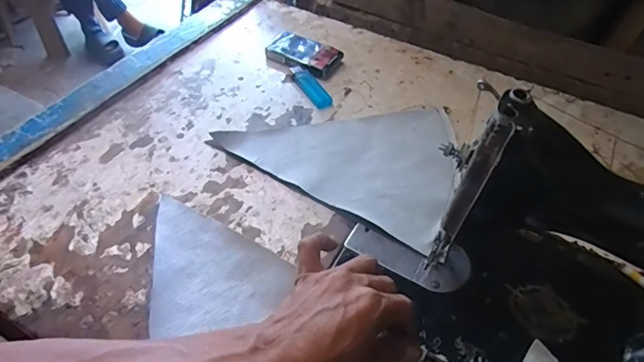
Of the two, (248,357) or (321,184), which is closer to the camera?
(248,357)

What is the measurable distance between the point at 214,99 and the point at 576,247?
0.449m

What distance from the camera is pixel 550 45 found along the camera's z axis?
652mm

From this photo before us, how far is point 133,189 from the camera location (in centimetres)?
45.7

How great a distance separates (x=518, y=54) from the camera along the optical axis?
683 mm

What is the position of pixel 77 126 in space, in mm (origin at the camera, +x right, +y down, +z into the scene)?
(-289, -64, 508)

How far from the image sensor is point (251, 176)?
0.477 metres

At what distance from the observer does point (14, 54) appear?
188.1 cm

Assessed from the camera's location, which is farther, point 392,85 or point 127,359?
point 392,85

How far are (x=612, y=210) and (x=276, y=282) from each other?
0.261 meters

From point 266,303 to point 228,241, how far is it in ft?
0.244

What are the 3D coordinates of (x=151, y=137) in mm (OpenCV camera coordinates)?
(-202, -51, 507)

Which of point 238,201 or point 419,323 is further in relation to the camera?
point 238,201

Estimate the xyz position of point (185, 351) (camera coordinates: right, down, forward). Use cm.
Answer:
(-9.2, 11.5, 28.9)

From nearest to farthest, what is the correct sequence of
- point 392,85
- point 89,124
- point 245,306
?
point 245,306 < point 89,124 < point 392,85

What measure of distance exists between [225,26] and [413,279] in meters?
0.501

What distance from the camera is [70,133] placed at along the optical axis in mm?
499

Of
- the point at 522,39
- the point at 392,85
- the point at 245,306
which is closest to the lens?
the point at 245,306

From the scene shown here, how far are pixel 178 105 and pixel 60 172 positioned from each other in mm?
156

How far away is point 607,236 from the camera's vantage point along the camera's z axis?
0.899 ft

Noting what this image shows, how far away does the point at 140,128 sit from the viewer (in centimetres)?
51.7

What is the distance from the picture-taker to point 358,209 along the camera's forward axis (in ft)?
1.473

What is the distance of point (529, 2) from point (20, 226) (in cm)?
71.6
